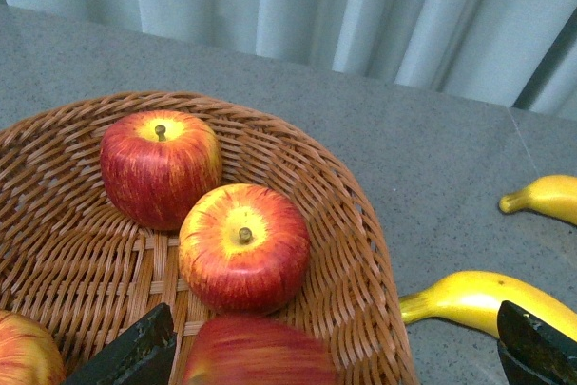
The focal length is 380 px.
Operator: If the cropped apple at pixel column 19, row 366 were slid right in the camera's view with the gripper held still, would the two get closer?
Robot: yes
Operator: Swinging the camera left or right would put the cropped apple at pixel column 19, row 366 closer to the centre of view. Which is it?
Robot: left
